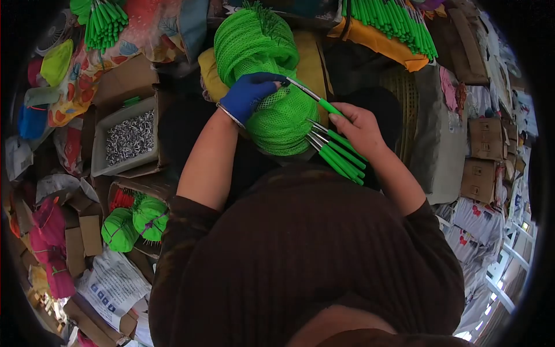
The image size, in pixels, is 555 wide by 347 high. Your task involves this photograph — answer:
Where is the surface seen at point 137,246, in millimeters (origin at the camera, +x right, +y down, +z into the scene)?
(-712, 344, 688)

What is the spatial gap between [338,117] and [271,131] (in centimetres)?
15.6

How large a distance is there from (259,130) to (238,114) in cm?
11.1

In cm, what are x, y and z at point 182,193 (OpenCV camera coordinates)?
(-15.4, 2.1, 27.5)

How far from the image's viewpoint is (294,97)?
0.324m

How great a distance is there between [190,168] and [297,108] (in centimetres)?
23.8

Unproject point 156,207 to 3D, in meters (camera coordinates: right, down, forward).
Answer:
(-0.457, 0.103, 0.584)

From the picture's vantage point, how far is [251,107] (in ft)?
0.934

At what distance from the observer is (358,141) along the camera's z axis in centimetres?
26.1

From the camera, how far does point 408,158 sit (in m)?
0.567

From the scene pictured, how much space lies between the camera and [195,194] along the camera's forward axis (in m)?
0.268

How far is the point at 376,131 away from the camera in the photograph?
0.255 m

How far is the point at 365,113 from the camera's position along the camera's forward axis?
249mm

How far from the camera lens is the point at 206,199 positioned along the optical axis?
0.882ft

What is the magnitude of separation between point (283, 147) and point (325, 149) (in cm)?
10.4

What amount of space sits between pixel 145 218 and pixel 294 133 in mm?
615

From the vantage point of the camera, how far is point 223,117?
0.909 ft
